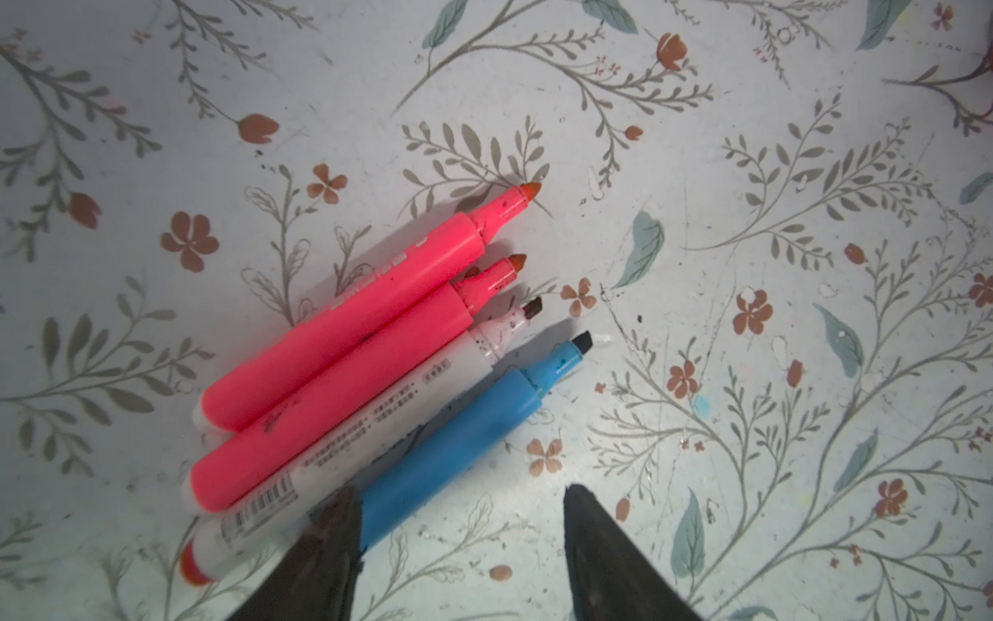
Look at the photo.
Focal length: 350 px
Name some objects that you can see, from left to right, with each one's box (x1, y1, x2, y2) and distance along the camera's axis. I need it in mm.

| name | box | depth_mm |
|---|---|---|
| white marker | [181, 298, 541, 585] | 100 |
| red marker | [182, 255, 525, 513] | 100 |
| red marker | [193, 183, 540, 433] | 101 |
| blue marker | [360, 332, 592, 550] | 108 |

